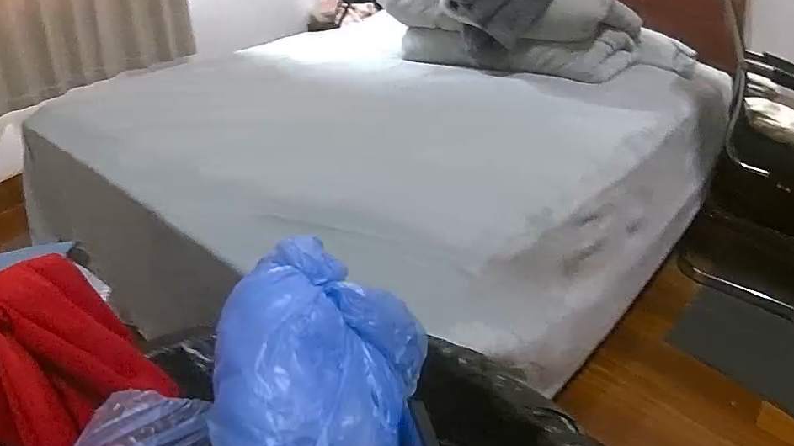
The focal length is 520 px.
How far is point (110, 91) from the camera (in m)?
1.469
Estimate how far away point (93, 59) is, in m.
1.936
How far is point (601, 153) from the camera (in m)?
0.726
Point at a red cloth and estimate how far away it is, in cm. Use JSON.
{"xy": [57, 351], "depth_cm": 13.8}
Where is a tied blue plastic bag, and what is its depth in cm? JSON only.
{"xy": [319, 358], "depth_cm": 10.5}
